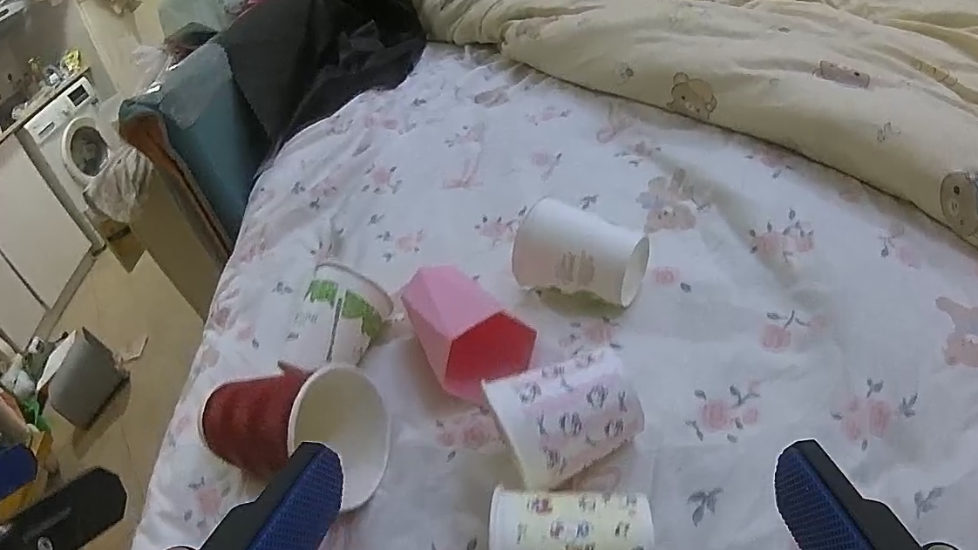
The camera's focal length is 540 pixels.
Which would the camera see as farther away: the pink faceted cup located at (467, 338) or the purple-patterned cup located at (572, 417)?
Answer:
The pink faceted cup.
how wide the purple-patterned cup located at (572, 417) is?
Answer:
~0.071 m.
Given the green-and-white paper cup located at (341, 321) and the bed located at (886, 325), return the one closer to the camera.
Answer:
The bed.
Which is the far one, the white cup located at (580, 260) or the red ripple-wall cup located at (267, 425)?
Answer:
The white cup.
